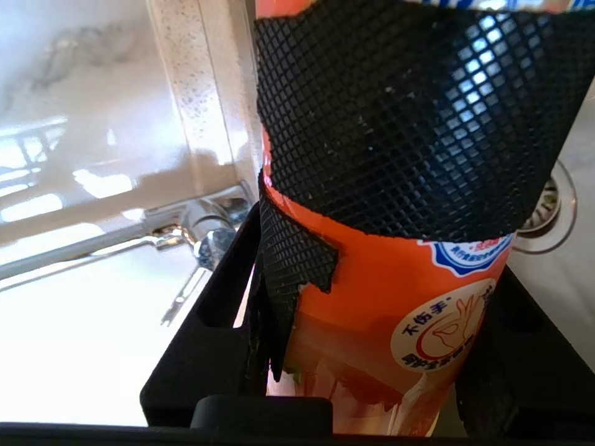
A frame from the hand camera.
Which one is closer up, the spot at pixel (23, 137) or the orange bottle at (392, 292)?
The orange bottle at (392, 292)
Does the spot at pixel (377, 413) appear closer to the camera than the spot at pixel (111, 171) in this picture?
Yes
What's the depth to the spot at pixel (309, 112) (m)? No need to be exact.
0.06m
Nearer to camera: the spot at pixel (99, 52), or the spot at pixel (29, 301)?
The spot at pixel (99, 52)
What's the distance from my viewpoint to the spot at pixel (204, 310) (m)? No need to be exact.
0.09m
